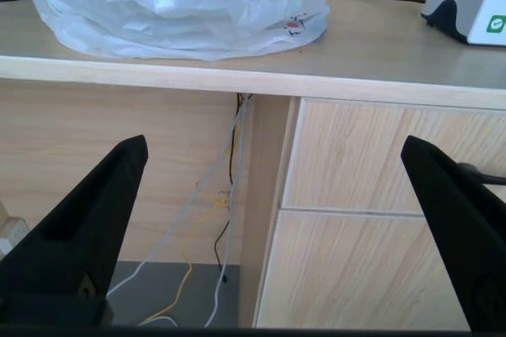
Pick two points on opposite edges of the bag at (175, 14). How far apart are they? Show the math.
True size ≈ 25.2 cm
Edges: (40, 14), (326, 14)
Size in pixels = 326 - 40 = 286 px
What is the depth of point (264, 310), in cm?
49.5
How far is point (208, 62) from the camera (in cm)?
28.0
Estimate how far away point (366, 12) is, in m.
0.432
